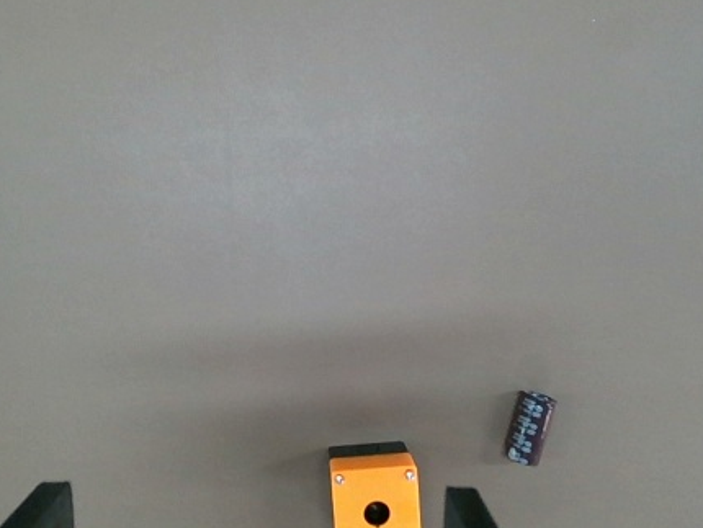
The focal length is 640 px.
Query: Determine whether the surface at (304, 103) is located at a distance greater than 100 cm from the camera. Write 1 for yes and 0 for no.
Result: 0
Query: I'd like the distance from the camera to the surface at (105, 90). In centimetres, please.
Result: It's about 54.8 cm away.
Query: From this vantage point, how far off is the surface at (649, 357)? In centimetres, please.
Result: 60.0 cm, roughly.
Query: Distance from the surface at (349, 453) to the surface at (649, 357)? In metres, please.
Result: Roughly 0.291 m.
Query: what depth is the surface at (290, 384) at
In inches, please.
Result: I'd estimate 22.7 in.
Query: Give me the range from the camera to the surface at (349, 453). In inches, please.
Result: Roughly 22.4 in.
